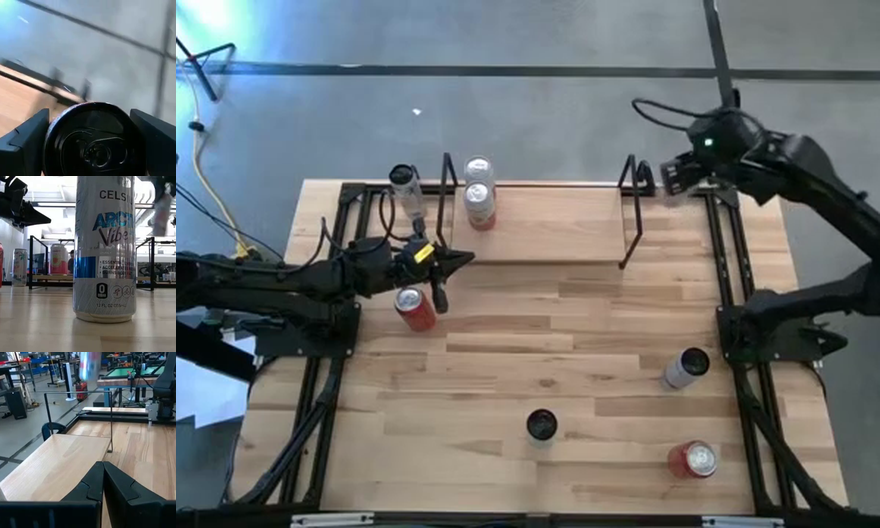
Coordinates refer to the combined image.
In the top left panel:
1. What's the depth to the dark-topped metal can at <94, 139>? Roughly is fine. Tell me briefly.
8 centimetres, roughly.
